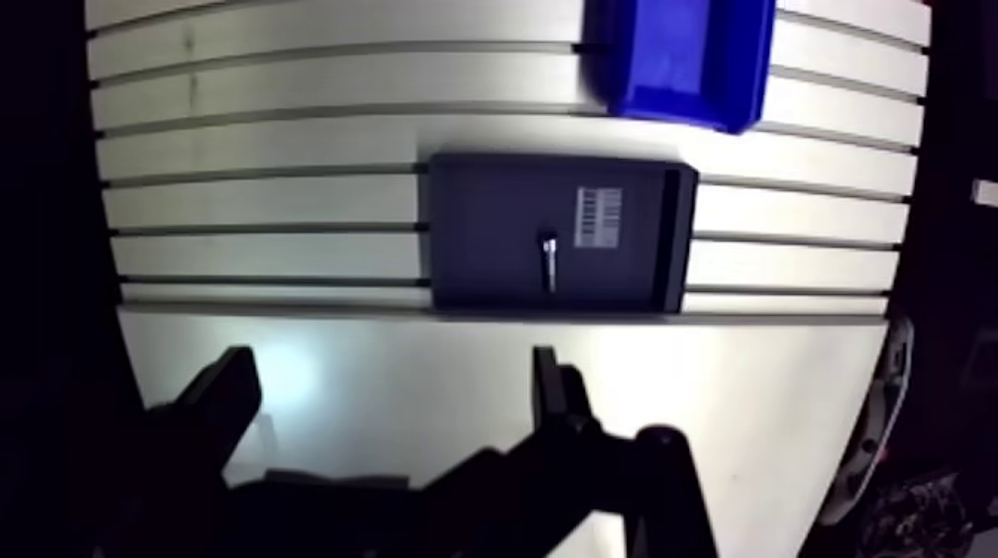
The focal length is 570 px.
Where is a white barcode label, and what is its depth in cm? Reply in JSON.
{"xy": [597, 201], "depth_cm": 45.2}
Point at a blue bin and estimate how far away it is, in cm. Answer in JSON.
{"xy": [688, 74], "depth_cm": 41.3}
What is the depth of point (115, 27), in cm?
40.3
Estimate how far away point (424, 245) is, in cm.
47.7
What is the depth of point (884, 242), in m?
0.47
